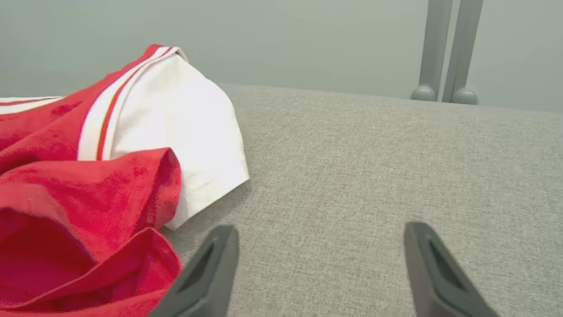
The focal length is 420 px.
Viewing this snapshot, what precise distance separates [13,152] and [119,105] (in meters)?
0.068

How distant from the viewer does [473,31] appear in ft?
2.137

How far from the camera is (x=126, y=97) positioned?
0.951 ft

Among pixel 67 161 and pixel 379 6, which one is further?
pixel 379 6

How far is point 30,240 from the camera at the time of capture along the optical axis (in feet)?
0.655

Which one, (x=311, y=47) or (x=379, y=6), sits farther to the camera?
(x=311, y=47)

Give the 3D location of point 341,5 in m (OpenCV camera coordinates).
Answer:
(0.098, -0.244, 0.693)

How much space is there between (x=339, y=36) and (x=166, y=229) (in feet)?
1.783

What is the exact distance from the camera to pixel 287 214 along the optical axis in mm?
276

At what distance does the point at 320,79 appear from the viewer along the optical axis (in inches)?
30.63

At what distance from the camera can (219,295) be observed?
88 mm

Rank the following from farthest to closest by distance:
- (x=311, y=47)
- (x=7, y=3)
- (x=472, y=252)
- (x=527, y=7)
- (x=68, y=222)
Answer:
(x=7, y=3), (x=311, y=47), (x=527, y=7), (x=472, y=252), (x=68, y=222)

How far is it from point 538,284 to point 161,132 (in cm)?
24.4

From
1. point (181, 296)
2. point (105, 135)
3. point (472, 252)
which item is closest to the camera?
point (181, 296)

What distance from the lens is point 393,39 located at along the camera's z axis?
697 mm

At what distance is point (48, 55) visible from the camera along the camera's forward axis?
95.1 cm

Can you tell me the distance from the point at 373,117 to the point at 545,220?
0.581 ft

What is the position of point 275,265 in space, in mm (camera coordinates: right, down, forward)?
(-4, 63, 241)

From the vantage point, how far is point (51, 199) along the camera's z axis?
214mm

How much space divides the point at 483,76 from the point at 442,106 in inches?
12.56

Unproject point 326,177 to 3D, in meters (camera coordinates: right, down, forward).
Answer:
(0.033, 0.015, 0.305)

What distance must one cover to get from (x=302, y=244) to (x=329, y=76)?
0.558m

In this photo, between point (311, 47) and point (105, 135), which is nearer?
point (105, 135)
